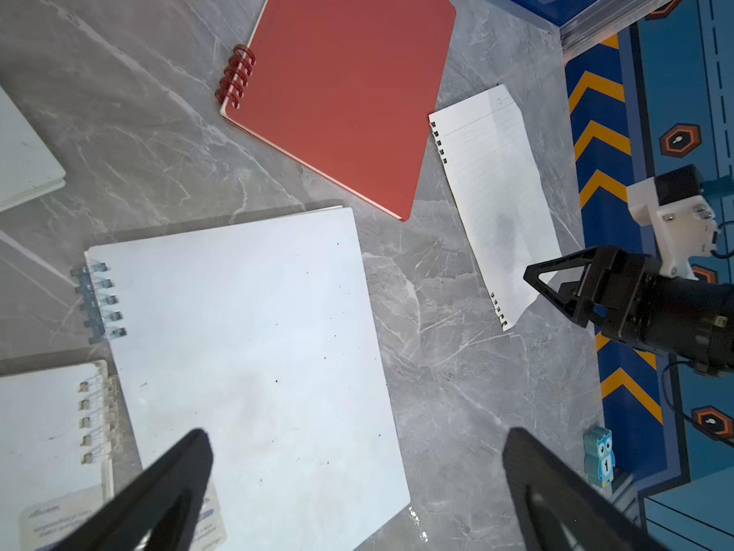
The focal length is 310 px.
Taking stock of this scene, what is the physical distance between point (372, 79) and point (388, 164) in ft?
0.254

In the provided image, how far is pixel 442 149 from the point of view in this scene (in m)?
0.346

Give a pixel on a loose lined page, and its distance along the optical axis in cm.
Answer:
(495, 191), 38.9 cm

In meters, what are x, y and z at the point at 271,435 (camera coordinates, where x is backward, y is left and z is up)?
(-0.233, 0.073, -0.113)

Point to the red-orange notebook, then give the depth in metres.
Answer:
(343,94), 0.278 metres

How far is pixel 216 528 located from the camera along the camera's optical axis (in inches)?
8.32

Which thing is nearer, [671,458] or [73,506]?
[73,506]

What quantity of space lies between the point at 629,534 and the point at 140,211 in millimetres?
257

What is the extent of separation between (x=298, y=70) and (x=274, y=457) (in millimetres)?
293

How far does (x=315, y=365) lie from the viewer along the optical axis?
255mm

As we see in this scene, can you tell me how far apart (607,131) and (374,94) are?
0.465 metres

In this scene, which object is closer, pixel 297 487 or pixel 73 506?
pixel 73 506

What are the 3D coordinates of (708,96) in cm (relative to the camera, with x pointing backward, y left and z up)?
(-43.3, -47.1, 23.2)

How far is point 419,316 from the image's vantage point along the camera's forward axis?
1.042 feet

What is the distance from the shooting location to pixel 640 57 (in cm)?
48.3

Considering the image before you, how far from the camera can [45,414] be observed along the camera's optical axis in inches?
6.62

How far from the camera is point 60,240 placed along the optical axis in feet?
0.580

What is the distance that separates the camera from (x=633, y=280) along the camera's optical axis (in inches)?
10.09

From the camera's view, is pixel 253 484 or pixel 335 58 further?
pixel 335 58
